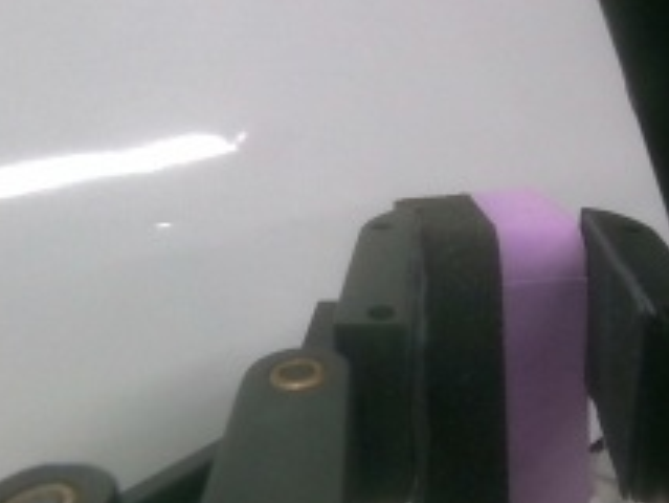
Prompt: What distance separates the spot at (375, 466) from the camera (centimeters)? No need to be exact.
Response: 8

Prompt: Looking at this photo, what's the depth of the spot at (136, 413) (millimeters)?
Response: 180

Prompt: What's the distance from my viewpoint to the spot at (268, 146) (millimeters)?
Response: 215

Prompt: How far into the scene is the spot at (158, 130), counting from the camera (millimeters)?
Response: 198

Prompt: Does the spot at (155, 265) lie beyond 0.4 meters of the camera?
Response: No.

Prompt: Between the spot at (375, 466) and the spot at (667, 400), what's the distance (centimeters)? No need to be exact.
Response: 3

